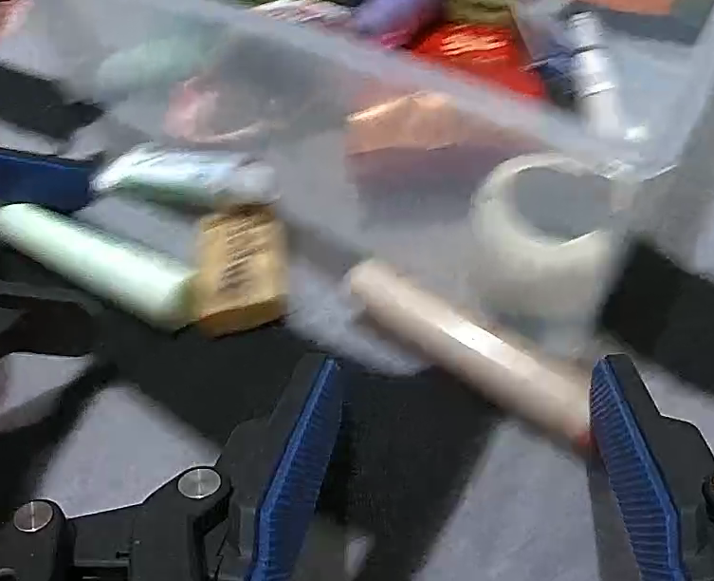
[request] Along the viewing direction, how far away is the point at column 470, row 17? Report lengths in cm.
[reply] 21.6
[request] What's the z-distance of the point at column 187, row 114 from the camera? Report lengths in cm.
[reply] 17.5
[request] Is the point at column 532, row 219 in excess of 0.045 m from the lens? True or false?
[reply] true
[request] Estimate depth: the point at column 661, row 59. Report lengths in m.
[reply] 0.202
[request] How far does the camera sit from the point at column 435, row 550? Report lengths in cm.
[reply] 12.1
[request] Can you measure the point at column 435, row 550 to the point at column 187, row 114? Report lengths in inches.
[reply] 5.6
